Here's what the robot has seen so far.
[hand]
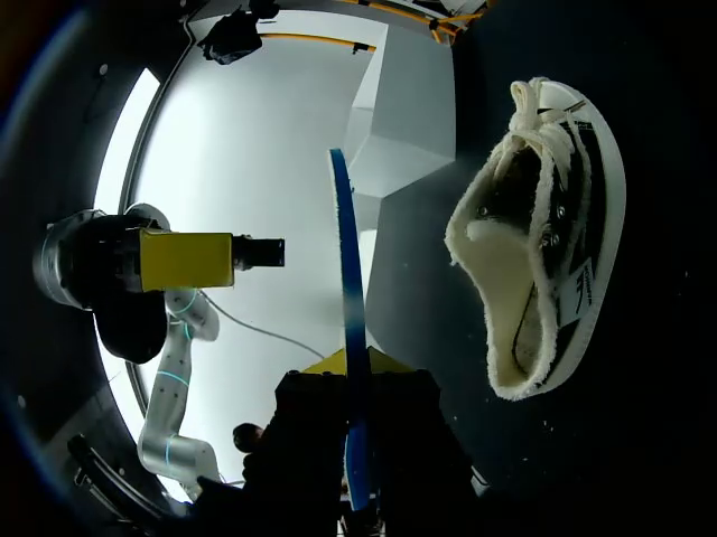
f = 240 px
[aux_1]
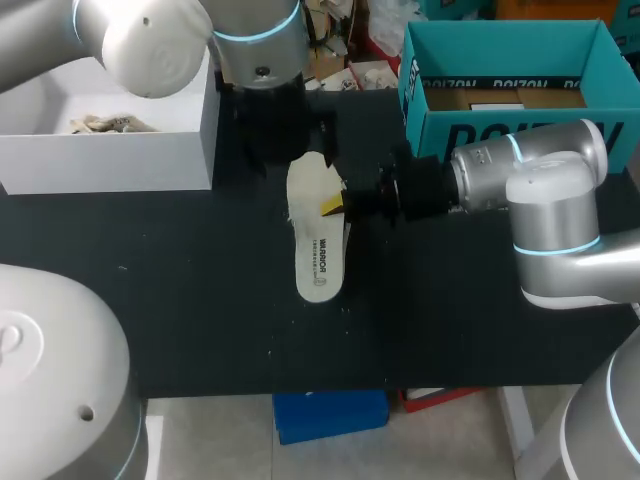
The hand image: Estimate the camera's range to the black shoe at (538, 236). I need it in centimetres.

About 8.3 cm.

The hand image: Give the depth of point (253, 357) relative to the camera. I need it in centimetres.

About 143.3 cm.

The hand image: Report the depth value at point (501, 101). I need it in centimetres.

About 20.8 cm.

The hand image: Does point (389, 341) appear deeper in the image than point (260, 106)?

No.

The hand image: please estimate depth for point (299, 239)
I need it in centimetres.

About 145.3 cm.

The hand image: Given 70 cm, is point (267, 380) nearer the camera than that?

No.

